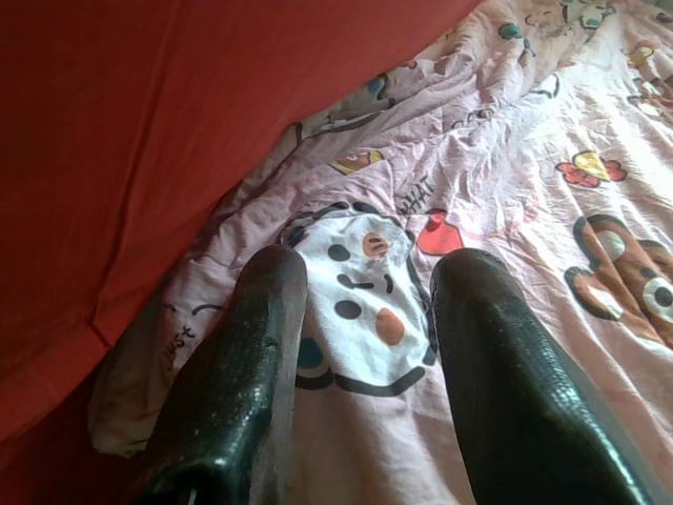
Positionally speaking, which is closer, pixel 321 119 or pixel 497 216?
pixel 497 216

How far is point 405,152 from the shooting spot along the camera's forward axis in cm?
51.2

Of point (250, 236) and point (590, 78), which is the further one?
point (590, 78)

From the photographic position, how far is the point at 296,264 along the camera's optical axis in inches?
3.92

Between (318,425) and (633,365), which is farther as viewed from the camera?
(633,365)

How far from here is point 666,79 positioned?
81.1 centimetres

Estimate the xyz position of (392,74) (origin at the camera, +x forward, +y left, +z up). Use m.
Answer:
(0.663, -0.091, 0.281)

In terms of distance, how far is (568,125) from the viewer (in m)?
0.63

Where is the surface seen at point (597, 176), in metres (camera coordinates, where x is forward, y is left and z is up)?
(0.572, -0.361, 0.105)

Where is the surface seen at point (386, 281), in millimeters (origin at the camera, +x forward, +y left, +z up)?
(395, -48, -27)

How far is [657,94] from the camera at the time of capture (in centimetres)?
78.5

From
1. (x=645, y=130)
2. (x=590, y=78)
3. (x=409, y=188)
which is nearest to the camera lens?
(x=409, y=188)

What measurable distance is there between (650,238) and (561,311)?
0.20 metres

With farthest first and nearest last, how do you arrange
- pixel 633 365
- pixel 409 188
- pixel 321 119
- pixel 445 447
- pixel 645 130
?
pixel 645 130
pixel 321 119
pixel 409 188
pixel 633 365
pixel 445 447

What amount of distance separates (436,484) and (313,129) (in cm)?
46.4

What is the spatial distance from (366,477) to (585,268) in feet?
1.09

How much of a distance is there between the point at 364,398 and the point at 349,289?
0.311 feet

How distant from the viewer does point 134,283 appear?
0.37 meters

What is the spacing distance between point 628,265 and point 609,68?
551 mm

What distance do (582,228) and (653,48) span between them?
2.195 ft

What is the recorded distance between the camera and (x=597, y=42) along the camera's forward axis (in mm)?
883

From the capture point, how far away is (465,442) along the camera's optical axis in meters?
0.08

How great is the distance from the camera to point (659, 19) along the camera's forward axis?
3.368ft
